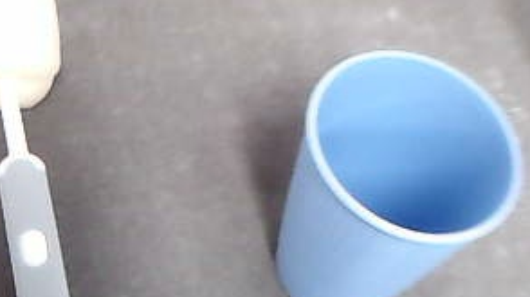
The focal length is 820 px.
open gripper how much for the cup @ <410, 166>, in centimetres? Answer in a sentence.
A gripper closing on the cup @ <410, 166> needs an opening of about 10.7 cm.

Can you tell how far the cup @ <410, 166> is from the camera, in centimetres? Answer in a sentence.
In camera coordinates, the cup @ <410, 166> has a depth of 36.2 cm.

